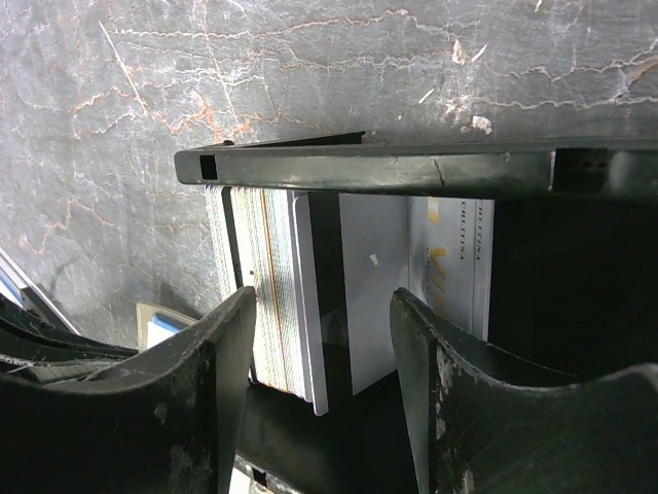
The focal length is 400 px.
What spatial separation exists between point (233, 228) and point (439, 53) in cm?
9.7

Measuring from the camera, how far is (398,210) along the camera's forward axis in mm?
156

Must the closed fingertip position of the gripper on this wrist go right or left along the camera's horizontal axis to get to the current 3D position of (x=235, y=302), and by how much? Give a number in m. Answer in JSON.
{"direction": "left", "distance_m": 0.027}

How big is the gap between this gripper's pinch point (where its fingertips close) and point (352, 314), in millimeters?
16

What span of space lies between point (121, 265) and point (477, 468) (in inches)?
13.34

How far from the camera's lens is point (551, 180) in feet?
0.217

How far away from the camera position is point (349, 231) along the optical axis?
144 millimetres

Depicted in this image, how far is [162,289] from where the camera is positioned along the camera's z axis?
311mm

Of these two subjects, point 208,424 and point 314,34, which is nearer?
point 208,424

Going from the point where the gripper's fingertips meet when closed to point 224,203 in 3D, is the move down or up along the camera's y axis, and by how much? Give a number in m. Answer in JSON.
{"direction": "up", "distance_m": 0.034}

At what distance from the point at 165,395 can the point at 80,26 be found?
30.9cm

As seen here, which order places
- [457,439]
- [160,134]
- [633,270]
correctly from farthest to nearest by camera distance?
[160,134] > [633,270] > [457,439]

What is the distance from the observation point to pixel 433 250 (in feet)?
0.513

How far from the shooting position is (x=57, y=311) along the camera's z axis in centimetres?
48.4

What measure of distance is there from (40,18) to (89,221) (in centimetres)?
16.0

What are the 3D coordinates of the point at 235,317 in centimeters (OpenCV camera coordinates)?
(-2.7, 2.0, 11.7)

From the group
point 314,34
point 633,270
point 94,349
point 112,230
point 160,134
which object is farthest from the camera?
point 112,230

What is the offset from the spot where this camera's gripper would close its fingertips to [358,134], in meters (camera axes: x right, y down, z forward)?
(0.015, -0.065, 0.019)

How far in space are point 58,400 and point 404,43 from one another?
0.152 meters

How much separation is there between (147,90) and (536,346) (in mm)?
254

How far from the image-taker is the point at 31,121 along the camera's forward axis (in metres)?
0.368

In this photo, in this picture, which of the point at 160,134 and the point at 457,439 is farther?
the point at 160,134

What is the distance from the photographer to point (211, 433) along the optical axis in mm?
92

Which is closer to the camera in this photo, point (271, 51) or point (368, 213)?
point (368, 213)

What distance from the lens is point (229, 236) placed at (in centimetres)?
14.9

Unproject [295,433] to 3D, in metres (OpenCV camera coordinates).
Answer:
(-0.012, 0.071, 0.153)

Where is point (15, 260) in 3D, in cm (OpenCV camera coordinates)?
(-41.2, 1.6, 52.7)
